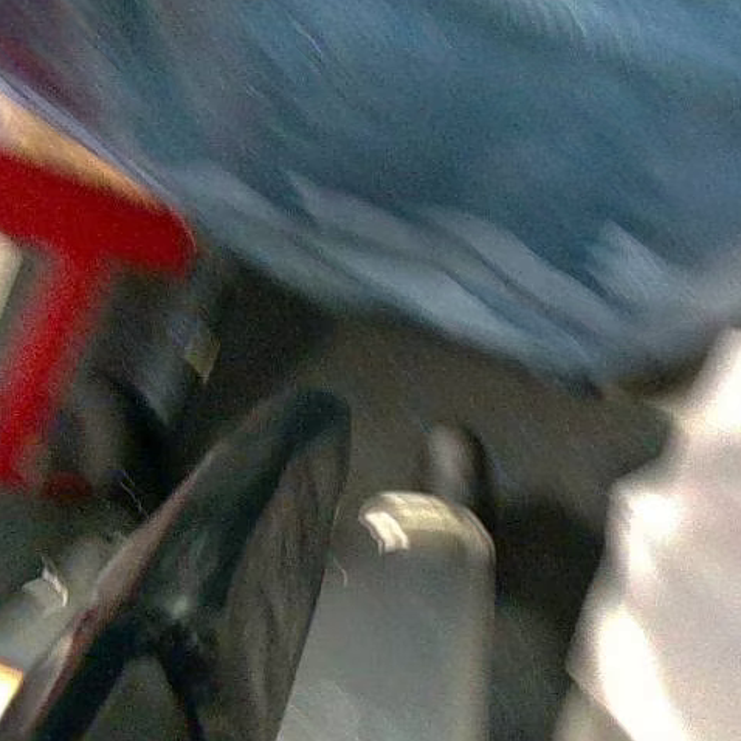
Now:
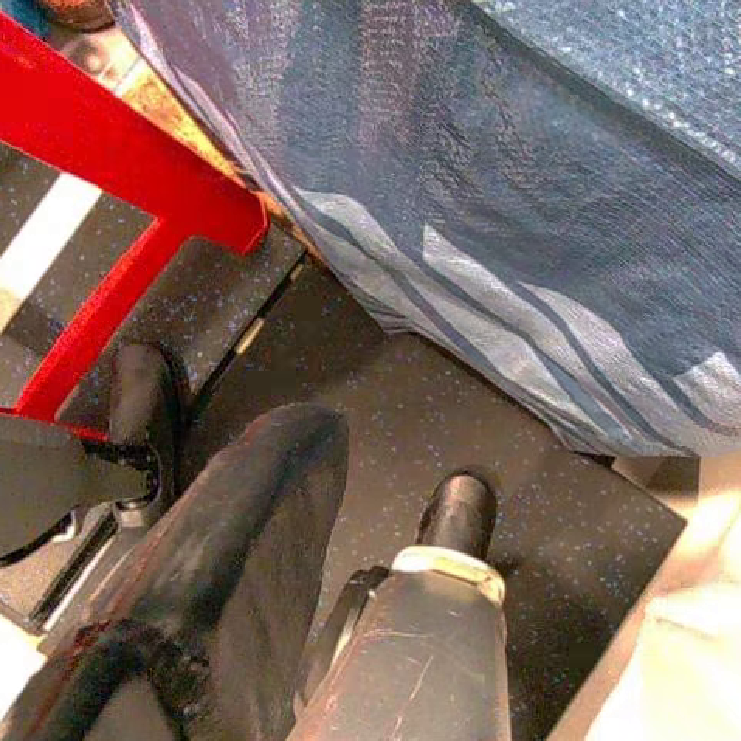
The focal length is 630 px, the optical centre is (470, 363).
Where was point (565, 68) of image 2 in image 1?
out of view
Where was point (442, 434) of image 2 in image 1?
[416, 397]
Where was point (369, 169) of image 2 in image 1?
[225, 136]
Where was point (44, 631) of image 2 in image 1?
hidden
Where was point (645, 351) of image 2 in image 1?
[549, 251]
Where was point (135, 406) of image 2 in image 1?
[107, 445]
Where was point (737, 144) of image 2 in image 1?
out of view
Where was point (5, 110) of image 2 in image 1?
out of view
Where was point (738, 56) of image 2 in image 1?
out of view
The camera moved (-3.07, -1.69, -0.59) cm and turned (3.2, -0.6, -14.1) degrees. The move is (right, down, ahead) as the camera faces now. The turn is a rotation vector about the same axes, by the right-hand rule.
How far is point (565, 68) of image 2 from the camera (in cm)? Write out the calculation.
In image 1: out of view, so can't triangulate
Estimated depth ≈ 16.0 cm
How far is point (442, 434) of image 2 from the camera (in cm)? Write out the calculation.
In image 1: (416, 397)
Lens distortion: small
With the camera's turn undone = (416, 397) rotated by (-3.2, 0.6, 14.1) degrees = (411, 419)
Parallax in x = 411 − 442 = -31 px
Pixels from centre = 411 − 470 = -59 px
Depth = (focal length × move right − pixels from centre × move ahead) ÷ parallax = (630 × (-3.07) − (-59) × (-0.59)) ÷ (-31) = (-1934.1 − 34.81) ÷ (-31) = -1968.91 ÷ (-31) = 63.5 cm
